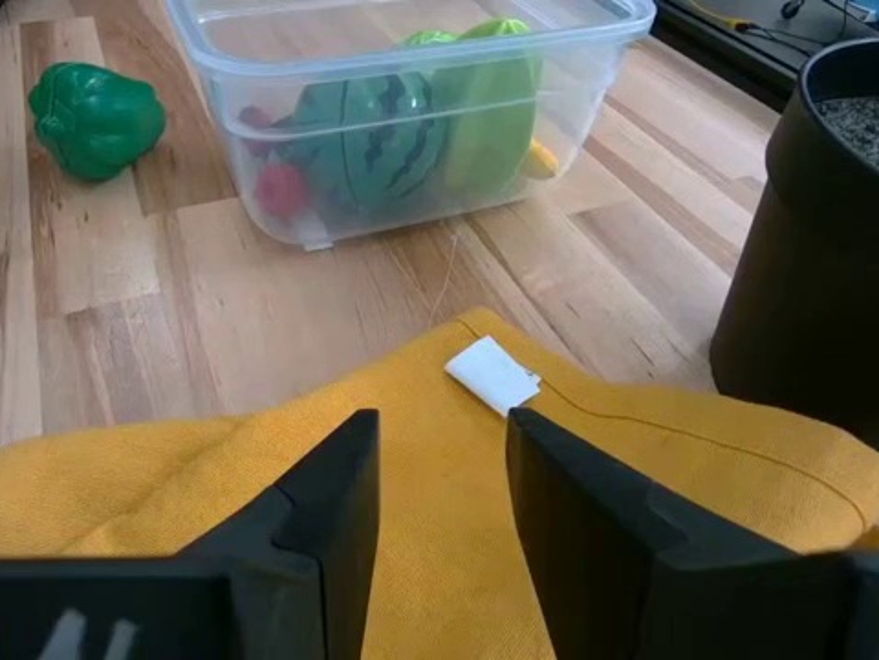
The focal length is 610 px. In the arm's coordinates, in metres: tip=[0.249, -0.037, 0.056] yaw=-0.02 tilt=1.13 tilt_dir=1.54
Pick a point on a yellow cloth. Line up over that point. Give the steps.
Yellow cloth: at (401, 495)
Going straight down, the gripper lands at: (421, 578)
Gap right in the picture ~ -0.005 m
Gap up in the picture ~ 0.022 m
Picture right, in the arm's axes = (cos(yaw), sin(yaw)) = (cos(-0.02), sin(-0.02)) = (1.000, -0.020)
Picture up, in the arm's axes = (-sin(yaw), cos(yaw)) = (0.020, 1.000)
Move = gap right * picture right + gap up * picture up = -0.005 * (1.000, -0.020) + 0.022 * (0.020, 1.000) = (-0.005, 0.022) m
Goal = tip + move = (0.249, -0.037) + (-0.005, 0.022) = (0.244, -0.015) m
Length of the move = sqrt((-0.005)**2 + 0.022**2) = 0.023 m
Lined up before moving (within 0.02 m)? 0.023 >= 0.02, so no
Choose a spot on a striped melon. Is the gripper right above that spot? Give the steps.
Striped melon: at (374, 164)
Going straight down, the gripper lands at: (421, 578)
Gap right in the picture ~ -0.017 m
Gap up in the picture ~ 0.139 m
Picture right, in the arm's axes = (cos(yaw), sin(yaw)) = (cos(-0.02), sin(-0.02)) = (1.000, -0.020)
Picture up, in the arm's axes = (-sin(yaw), cos(yaw)) = (0.020, 1.000)
Move = gap right * picture right + gap up * picture up = -0.017 * (1.000, -0.020) + 0.139 * (0.020, 1.000) = (-0.014, 0.139) m
Goal = tip + move = (0.249, -0.037) + (-0.014, 0.139) = (0.235, 0.102) m
Length of the move = sqrt((-0.014)**2 + 0.139**2) = 0.140 m
Lined up (within 0.02 m)? 0.140 >= 0.02, so no
